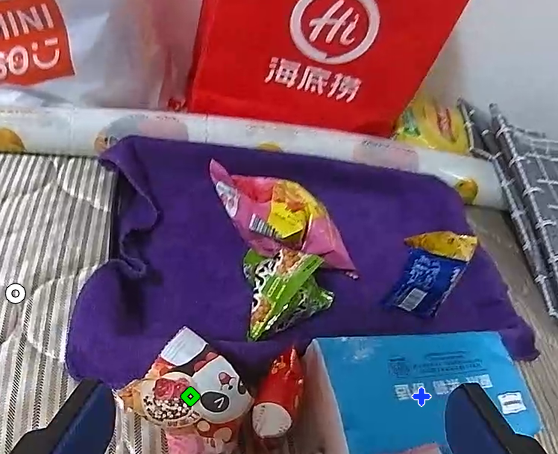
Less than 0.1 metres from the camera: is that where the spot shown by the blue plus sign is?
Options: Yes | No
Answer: No
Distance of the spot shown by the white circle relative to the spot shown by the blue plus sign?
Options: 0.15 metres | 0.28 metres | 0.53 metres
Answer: 0.28 metres
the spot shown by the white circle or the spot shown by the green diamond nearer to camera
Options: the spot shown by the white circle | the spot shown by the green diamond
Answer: the spot shown by the green diamond
